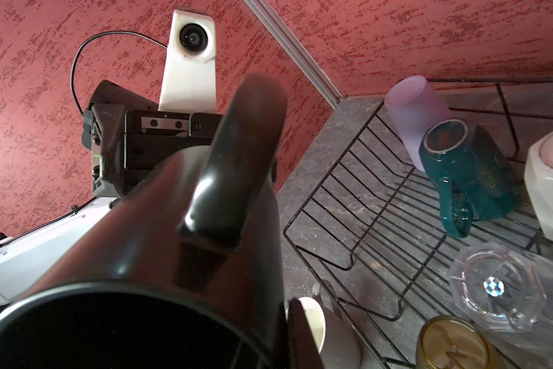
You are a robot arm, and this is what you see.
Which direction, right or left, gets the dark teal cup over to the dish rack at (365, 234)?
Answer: left
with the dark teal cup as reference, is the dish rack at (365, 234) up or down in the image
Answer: down
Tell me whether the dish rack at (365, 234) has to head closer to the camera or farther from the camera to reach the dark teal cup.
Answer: closer
